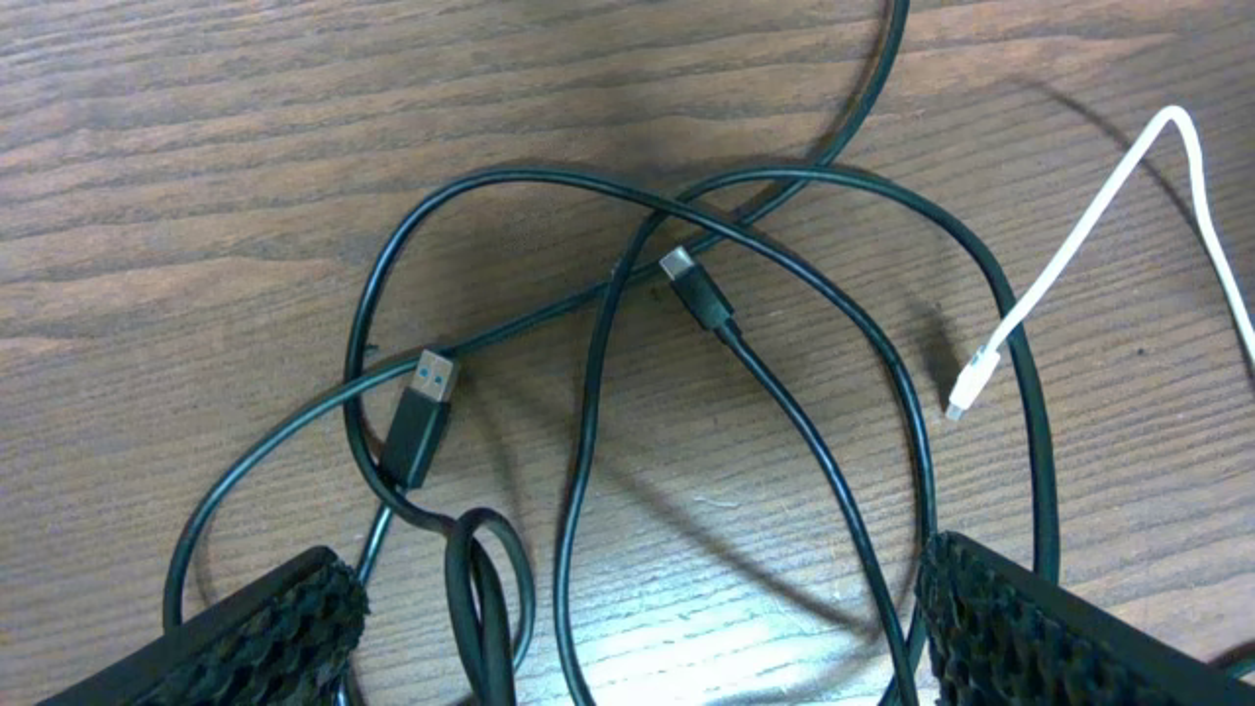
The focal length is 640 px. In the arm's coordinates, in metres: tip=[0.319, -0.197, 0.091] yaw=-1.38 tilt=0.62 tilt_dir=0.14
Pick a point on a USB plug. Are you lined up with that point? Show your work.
USB plug: pixel (416, 414)
Spot straight below the gripper: (618, 518)
Gap right in the image ≈ -0.058 m
Gap up in the image ≈ 0.030 m
Image right, in the arm's axes = (cos(yaw), sin(yaw)) = (cos(-1.38), sin(-1.38)) = (0.190, -0.982)
Image up, in the arm's axes = (-sin(yaw), cos(yaw)) = (0.982, 0.190)
Move = gap right · image right + gap up · image up = -0.058 · (0.190, -0.982) + 0.030 · (0.982, 0.190) = (0.018, 0.063) m
Goal = tip + move = (0.319, -0.197) + (0.018, 0.063) = (0.337, -0.134) m
Distance to move = √(0.018² + 0.063²) = 0.066 m
Lined up (within 0.02 m)? 0.066 ≥ 0.02, so no
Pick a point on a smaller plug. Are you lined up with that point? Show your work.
Smaller plug: pixel (691, 293)
Spot straight below the gripper: (618, 518)
Gap right in the image ≈ 0.020 m
Gap up in the image ≈ 0.064 m
Image right, in the arm's axes = (cos(yaw), sin(yaw)) = (cos(-1.38), sin(-1.38)) = (0.190, -0.982)
Image up, in the arm's axes = (-sin(yaw), cos(yaw)) = (0.982, 0.190)
Move = gap right · image right + gap up · image up = 0.020 · (0.190, -0.982) + 0.064 · (0.982, 0.190) = (0.067, -0.007) m
Goal = tip + move = (0.319, -0.197) + (0.067, -0.007) = (0.386, -0.204) m
Distance to move = √(0.067² + (-0.007)²) = 0.067 m
Lined up (within 0.02 m)? 0.067 ≥ 0.02, so no
